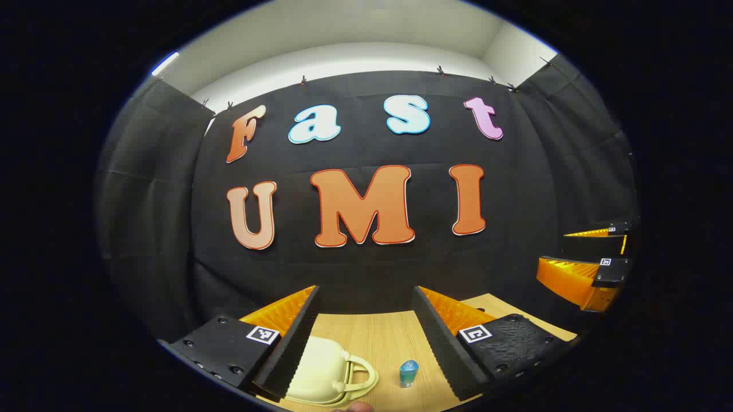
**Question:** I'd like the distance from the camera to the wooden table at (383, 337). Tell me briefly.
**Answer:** Close to 52.4 cm.

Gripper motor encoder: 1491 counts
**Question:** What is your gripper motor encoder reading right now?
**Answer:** 1491 counts

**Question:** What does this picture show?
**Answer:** A fisheye view past two gripper jaws shows a wooden surface with a few objects on it, in front of a dark curtain with large colourful letters.

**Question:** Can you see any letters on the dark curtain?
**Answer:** Yes, several large ones.

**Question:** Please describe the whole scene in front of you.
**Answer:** Black and orange gripper jaws with square markers reach in over a light wooden surface, where a pale yellow item with a handle and a small blue object sit. Behind them hangs a black curtain bearing big letters that spell "Fast UMI", with white walls and ceiling above. Part of another orange and black device shows at the right edge.

